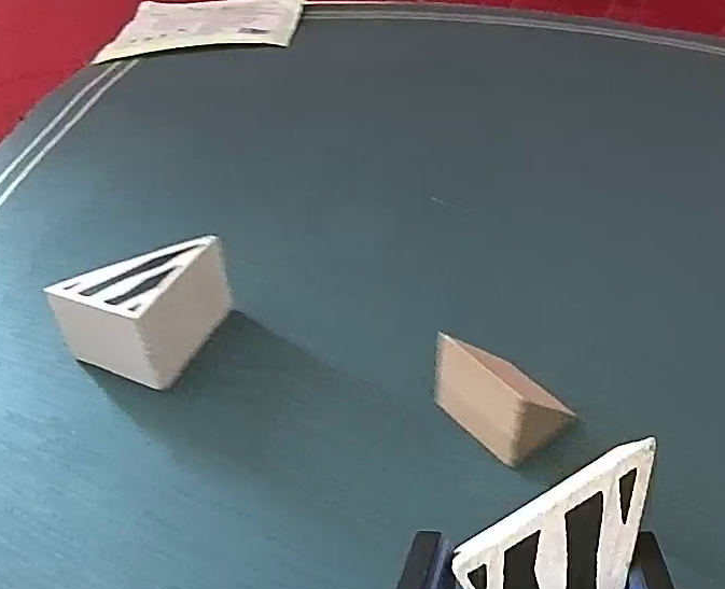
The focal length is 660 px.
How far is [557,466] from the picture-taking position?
0.17 meters

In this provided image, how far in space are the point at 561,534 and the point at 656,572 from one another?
0.056 ft

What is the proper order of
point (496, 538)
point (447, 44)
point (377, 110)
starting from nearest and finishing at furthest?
point (496, 538)
point (377, 110)
point (447, 44)

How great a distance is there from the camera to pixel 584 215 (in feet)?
0.86

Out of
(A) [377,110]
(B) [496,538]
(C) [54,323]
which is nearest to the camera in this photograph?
(B) [496,538]

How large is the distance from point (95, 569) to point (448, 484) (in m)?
0.10

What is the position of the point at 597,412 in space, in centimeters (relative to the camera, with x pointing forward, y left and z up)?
(18.3, -6.8, -3.4)

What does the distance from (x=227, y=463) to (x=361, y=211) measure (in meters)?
0.12

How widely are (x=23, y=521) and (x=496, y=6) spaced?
48.9 centimetres

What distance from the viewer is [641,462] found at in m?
0.10

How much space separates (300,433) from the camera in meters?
0.18

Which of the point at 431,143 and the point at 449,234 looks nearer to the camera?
the point at 449,234

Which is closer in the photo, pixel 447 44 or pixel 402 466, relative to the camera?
pixel 402 466

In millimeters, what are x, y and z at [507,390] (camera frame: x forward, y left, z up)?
(160, -36, -24)

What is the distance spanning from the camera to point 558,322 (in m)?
0.21

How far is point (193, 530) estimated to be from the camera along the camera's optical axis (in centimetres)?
16.3

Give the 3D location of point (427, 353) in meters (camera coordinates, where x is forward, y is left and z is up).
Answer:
(0.206, -0.020, -0.018)

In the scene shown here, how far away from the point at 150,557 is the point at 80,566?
21 millimetres

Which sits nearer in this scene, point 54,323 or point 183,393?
point 183,393

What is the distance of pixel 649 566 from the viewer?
0.09 m

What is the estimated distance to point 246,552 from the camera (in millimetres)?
157

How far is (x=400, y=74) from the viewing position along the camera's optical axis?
380mm

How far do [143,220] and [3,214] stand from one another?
87 millimetres
